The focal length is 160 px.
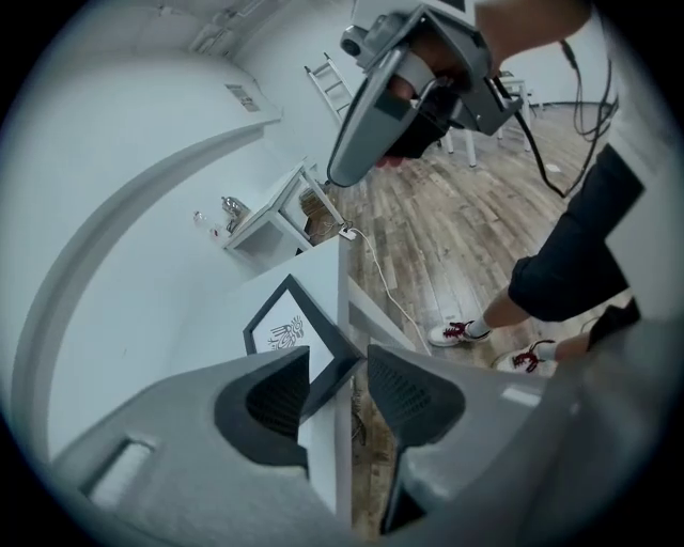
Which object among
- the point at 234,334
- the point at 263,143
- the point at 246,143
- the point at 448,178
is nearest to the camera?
the point at 234,334

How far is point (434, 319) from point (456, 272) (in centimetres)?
29.6

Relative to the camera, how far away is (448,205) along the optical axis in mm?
1060

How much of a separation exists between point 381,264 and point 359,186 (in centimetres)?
150.6

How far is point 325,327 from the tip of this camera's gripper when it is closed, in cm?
4.1

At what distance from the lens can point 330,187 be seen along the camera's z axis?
2.665 metres

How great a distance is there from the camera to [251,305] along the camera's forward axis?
0.270 m

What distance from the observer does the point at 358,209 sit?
1.710 meters

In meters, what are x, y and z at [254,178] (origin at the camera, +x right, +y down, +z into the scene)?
(-0.916, -0.970, 1.443)

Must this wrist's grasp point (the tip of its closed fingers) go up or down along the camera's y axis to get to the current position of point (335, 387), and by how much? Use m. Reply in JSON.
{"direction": "down", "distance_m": 0.039}

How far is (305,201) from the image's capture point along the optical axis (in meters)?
2.003

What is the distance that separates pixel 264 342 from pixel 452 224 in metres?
1.215

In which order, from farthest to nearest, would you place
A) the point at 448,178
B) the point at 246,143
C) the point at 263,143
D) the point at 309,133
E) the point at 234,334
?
the point at 309,133 → the point at 263,143 → the point at 246,143 → the point at 448,178 → the point at 234,334

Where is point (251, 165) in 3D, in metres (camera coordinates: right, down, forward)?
(-0.988, -1.161, 1.444)

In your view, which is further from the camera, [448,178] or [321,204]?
[321,204]

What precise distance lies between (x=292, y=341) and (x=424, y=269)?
92.4 centimetres

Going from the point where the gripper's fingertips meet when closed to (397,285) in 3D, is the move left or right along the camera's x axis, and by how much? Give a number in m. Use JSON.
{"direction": "right", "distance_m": 0.327}

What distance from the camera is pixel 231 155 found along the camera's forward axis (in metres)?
1.210

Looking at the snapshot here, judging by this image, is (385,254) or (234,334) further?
(385,254)

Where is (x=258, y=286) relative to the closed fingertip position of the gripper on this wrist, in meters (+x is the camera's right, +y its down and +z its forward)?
(-0.168, -0.023, 0.178)

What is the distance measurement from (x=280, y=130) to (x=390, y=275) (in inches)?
111.01

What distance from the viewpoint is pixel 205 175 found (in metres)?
0.951

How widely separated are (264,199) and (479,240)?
1393 mm

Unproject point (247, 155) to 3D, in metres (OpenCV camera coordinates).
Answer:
(-1.046, -1.280, 1.406)

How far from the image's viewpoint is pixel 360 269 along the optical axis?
3.881 ft

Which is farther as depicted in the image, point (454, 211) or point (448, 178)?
point (448, 178)

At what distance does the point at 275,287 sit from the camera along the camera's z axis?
9.67 inches
